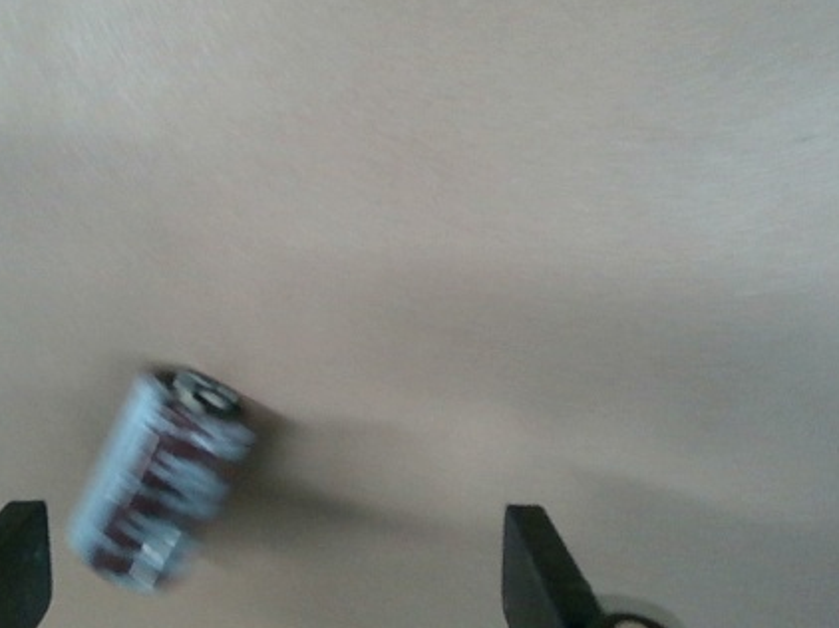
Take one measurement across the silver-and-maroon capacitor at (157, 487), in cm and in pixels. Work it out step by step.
Actual span ≈ 5.2 cm
Opposite edges: (111, 579), (211, 380)
Span in pixels = sqrt((211 - 111)^2 + (579 - 380)^2) = 223 px
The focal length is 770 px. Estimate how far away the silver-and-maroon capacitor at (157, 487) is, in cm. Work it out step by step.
Distance = focal length * actual span / span in pixels = 770 * 5.2 / 223 = 18.0 cm
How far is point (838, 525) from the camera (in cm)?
19.2
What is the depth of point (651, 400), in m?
0.193
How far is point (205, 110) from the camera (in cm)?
19.6
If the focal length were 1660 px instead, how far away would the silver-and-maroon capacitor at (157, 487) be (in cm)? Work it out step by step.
Distance = focal length * actual span / span in pixels = 1660 * 5.2 / 223 = 38.7 cm
